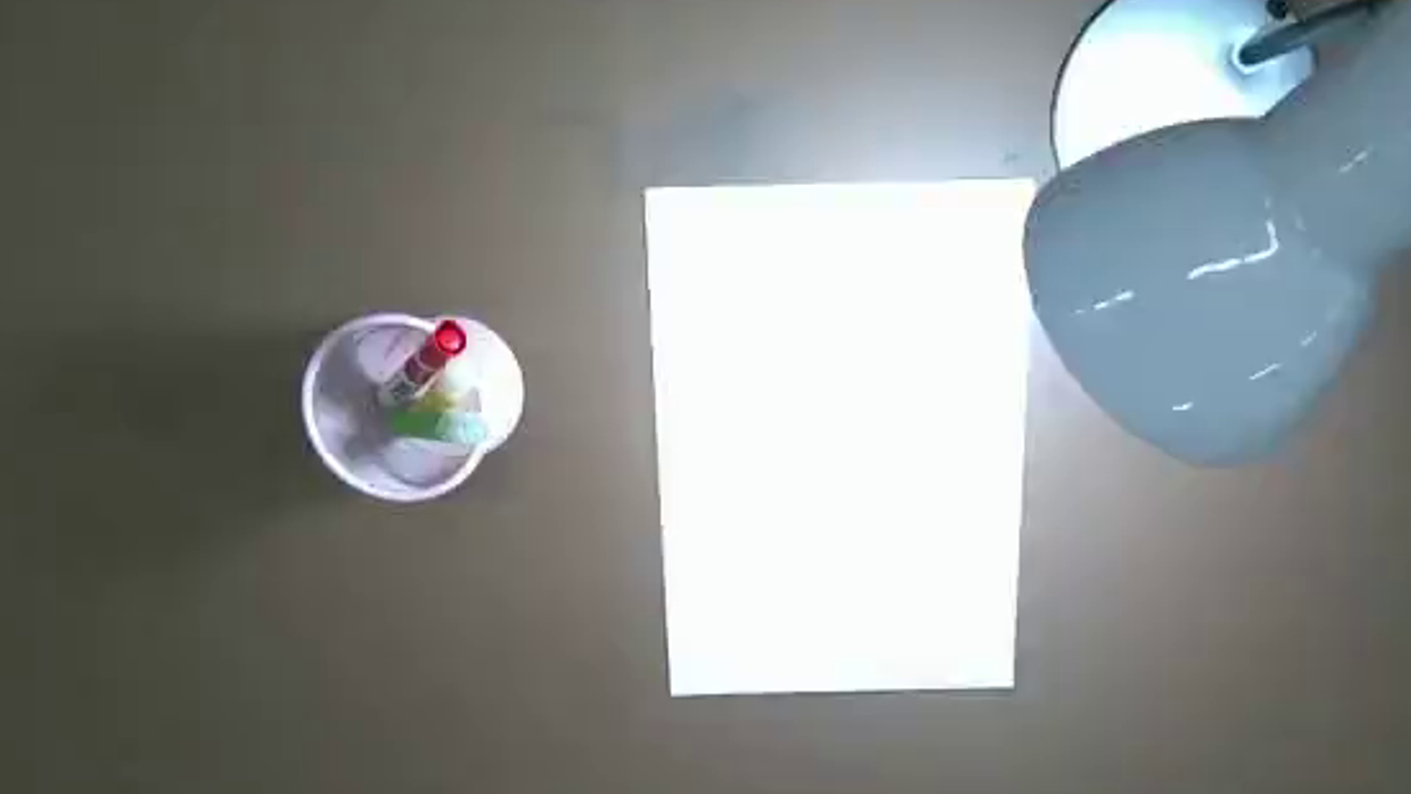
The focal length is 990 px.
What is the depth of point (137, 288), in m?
0.547
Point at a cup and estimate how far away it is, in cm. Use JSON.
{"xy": [413, 405], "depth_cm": 48.1}
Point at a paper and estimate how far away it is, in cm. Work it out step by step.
Location: (838, 434)
Endpoints: (839, 185), (848, 689)
Apparent size = sqrt((848 - 839)^2 + (689 - 185)^2) = 504 px
Real size ≈ 29.6 cm
Depth = focal length * real size / apparent size = 990 * 29.6 / 504 = 58.1 cm
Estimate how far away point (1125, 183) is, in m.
0.283
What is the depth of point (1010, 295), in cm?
55.7
